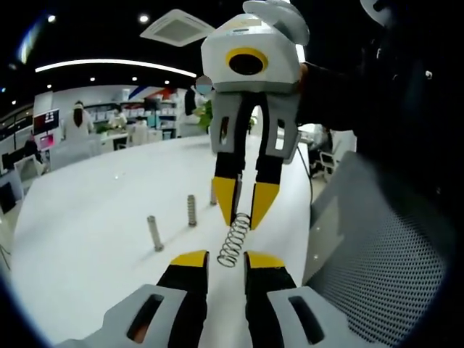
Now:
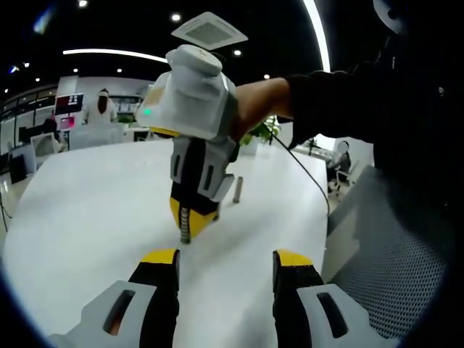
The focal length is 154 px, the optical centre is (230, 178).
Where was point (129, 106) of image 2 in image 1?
[105, 114]
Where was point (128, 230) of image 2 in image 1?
[113, 248]
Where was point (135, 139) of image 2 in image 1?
[115, 147]
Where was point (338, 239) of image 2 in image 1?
[320, 231]
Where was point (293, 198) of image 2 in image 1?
hidden
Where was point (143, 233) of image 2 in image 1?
[126, 249]
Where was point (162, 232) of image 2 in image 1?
[143, 246]
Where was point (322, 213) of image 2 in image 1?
[305, 202]
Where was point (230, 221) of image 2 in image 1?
[207, 225]
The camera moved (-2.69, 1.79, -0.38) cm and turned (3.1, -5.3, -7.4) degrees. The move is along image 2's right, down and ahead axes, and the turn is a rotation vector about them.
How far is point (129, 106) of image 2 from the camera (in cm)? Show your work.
Same point in image 1: (105, 114)
Lens distortion: too large to triangulate
Estimated depth ≈ 337.4 cm
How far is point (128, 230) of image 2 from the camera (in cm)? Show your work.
Same point in image 1: (113, 248)
Lens distortion: too large to triangulate
Estimated depth ≈ 18.7 cm
